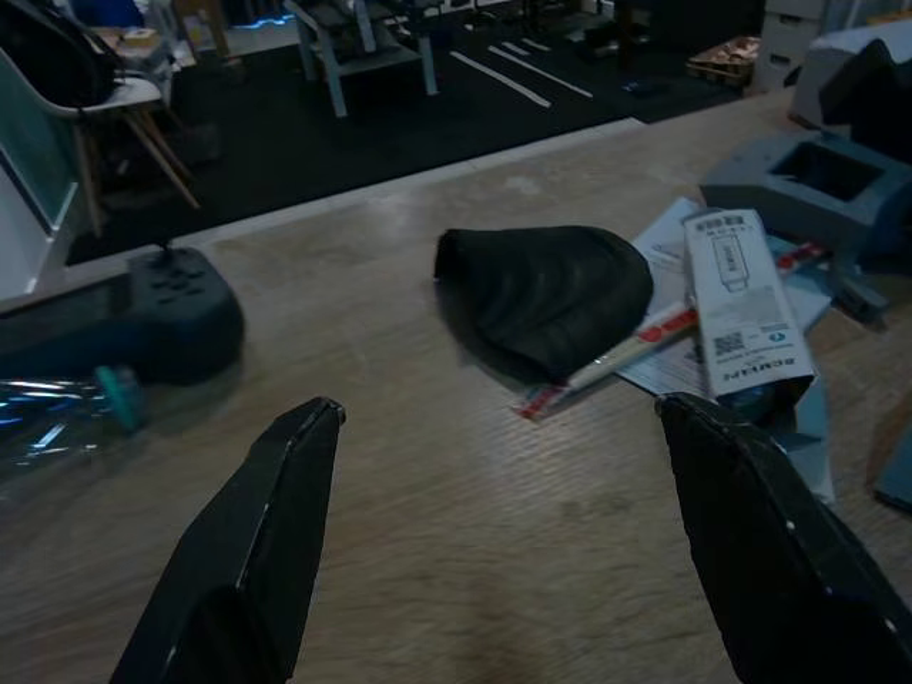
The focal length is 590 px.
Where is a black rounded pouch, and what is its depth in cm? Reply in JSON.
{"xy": [549, 292], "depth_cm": 27.2}
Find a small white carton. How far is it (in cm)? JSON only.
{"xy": [741, 299], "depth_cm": 22.2}
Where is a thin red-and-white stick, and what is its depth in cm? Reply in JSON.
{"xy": [606, 364], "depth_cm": 24.3}
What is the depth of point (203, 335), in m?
0.252
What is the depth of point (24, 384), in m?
0.228
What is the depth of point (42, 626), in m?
0.181
